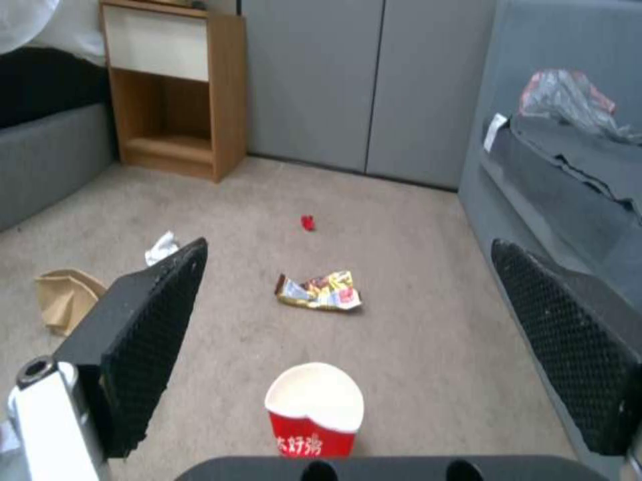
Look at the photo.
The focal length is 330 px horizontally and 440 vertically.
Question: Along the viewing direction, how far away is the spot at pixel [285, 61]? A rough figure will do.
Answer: 53 inches.

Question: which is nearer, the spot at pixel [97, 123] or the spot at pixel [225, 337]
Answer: The spot at pixel [225, 337].

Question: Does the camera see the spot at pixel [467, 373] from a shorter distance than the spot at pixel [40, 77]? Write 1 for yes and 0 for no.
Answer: 1

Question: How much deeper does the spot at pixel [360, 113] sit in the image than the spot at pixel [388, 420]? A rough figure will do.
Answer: 34 inches.

